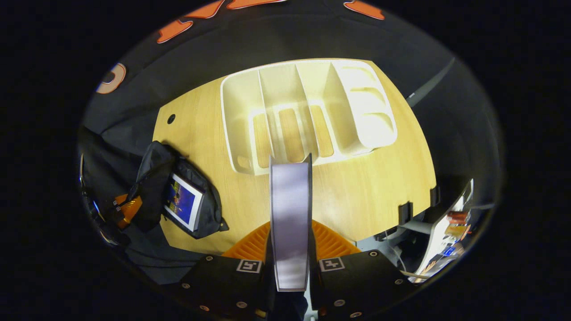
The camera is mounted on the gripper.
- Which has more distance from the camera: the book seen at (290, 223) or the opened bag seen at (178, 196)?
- The opened bag
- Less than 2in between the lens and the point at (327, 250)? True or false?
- False
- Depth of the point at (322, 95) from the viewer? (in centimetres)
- 35.7cm
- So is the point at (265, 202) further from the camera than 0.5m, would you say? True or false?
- False
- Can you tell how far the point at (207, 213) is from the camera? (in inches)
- 14.1in
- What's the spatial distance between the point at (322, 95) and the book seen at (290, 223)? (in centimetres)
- 38.6cm
